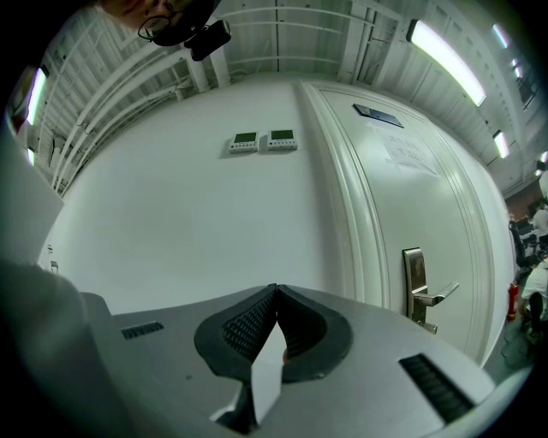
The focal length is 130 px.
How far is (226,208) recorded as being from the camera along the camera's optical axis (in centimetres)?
28.8

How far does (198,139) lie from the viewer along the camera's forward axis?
0.397 meters

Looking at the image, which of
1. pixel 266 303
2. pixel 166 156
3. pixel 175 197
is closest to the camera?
pixel 266 303

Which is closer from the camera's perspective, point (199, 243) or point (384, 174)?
point (199, 243)

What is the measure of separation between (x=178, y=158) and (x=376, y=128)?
803 mm

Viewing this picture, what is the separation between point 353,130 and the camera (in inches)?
15.68

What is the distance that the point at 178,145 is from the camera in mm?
397

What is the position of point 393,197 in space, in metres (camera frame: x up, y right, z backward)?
(0.062, 0.336, -0.292)

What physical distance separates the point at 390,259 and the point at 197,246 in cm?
44.3

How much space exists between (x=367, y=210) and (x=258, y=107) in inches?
23.23

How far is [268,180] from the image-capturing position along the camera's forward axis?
0.311 meters

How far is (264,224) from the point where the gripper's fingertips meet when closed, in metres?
0.171

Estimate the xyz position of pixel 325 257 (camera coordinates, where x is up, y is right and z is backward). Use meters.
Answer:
(-0.078, 0.100, -0.242)

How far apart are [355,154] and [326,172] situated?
149 mm

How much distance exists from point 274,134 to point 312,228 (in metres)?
0.308

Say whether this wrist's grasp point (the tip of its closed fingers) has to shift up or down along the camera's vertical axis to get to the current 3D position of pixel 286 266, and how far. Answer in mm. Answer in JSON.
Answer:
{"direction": "down", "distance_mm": 39}

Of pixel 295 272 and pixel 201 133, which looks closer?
pixel 295 272

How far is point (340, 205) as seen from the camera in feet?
0.854

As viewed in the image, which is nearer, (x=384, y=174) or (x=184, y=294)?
(x=184, y=294)

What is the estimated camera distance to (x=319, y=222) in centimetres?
26.9

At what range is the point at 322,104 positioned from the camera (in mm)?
455

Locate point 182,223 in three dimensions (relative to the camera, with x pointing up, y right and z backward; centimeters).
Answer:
(-1.2, -22.7, -27.7)

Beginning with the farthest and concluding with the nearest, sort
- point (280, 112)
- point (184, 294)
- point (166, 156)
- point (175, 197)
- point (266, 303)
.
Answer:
point (280, 112) → point (166, 156) → point (175, 197) → point (184, 294) → point (266, 303)

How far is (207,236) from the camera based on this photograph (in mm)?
265

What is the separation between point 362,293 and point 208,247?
31.5 centimetres

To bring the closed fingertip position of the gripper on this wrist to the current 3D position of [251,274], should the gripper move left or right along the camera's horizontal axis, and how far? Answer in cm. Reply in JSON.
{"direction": "left", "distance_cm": 4.0}

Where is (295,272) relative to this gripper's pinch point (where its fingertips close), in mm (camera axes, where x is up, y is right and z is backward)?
(-50, 45, -129)
